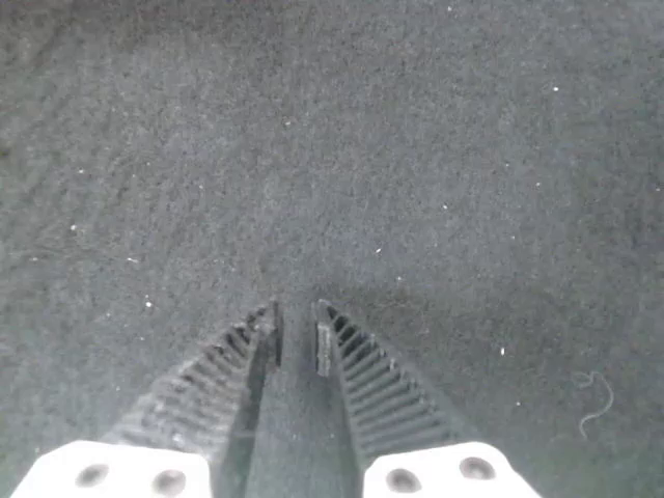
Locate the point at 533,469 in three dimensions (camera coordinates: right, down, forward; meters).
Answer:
(0.057, 0.063, 0.131)

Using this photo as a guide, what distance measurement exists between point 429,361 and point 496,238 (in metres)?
0.041

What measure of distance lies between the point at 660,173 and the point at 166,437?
0.147 m

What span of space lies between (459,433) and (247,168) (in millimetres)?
92

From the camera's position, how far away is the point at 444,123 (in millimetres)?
140

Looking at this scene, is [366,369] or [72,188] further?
[72,188]

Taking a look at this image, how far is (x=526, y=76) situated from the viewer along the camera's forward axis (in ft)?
0.462

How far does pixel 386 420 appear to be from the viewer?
87 mm

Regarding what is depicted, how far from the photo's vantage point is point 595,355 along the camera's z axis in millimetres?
133

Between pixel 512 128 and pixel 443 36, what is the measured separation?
0.034m

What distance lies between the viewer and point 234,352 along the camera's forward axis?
10.4 cm

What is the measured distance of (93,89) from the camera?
0.467ft

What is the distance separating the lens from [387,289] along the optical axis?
13.6 centimetres

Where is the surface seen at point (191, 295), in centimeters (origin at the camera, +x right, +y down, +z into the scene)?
(-3.9, 1.5, 13.7)

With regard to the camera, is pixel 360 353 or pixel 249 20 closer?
pixel 360 353

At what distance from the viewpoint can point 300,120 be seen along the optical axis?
140 millimetres

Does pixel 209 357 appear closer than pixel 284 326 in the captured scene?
Yes

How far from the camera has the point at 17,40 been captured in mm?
144

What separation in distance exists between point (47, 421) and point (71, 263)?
0.046 m

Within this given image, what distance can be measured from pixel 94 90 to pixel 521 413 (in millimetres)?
156

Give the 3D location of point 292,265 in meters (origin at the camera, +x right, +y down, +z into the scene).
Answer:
(-0.010, 0.006, 0.137)
